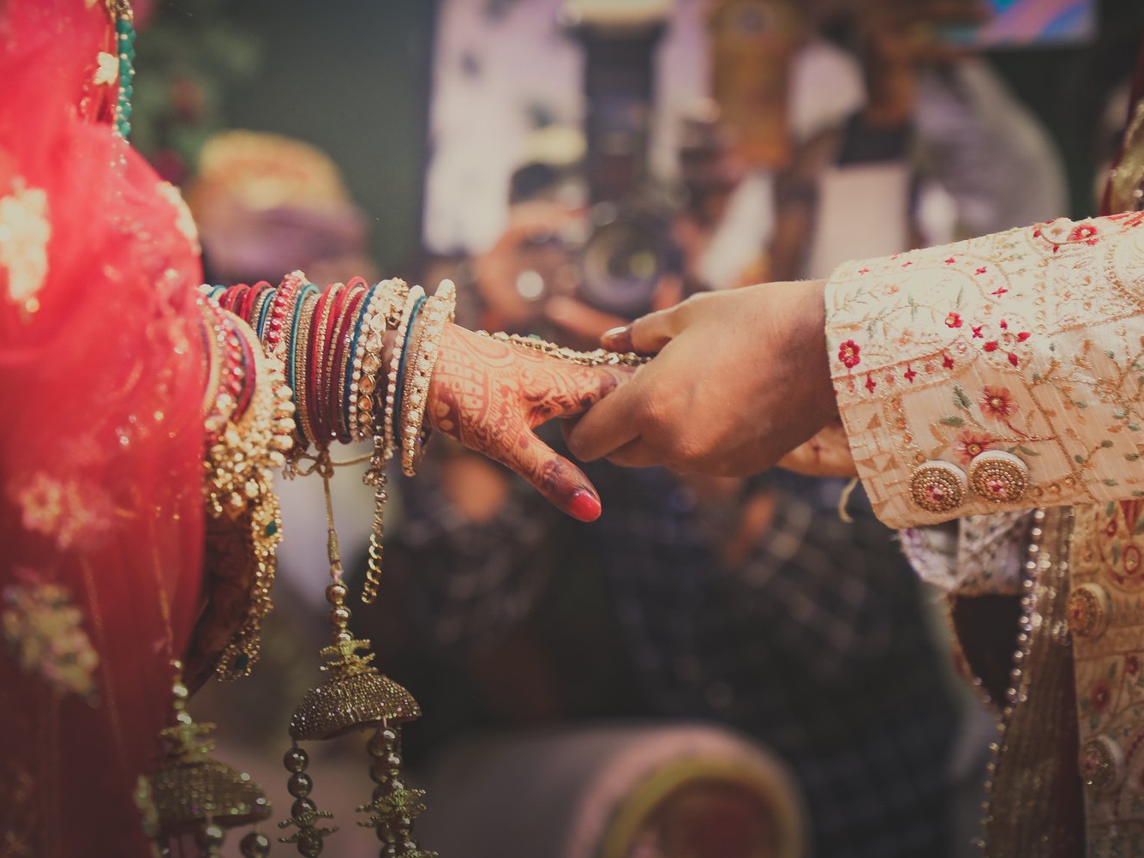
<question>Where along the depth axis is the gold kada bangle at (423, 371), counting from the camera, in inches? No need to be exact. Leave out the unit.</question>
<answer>27</answer>
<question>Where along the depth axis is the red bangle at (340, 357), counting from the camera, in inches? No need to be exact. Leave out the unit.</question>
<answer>27</answer>
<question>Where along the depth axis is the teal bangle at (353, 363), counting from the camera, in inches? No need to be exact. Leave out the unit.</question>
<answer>27</answer>
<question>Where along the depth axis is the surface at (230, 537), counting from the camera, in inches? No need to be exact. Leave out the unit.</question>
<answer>26</answer>
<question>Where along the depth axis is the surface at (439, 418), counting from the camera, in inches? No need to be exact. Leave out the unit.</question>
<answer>28</answer>
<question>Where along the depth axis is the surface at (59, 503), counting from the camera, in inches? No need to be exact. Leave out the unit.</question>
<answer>22</answer>
